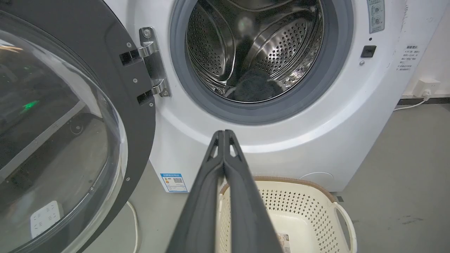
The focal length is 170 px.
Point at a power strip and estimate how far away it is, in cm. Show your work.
Position in the image: (47, 215)
Endpoints: (38, 209), (50, 227)
Apparent size = √((50 - 38)² + (227 - 209)²) = 22 px
Real size ≈ 3.3 cm
Depth = focal length × real size / apparent size = 170 × 3.3 / 22 = 25.5 cm
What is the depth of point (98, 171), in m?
0.295
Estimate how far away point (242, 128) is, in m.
0.440
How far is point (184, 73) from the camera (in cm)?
35.8
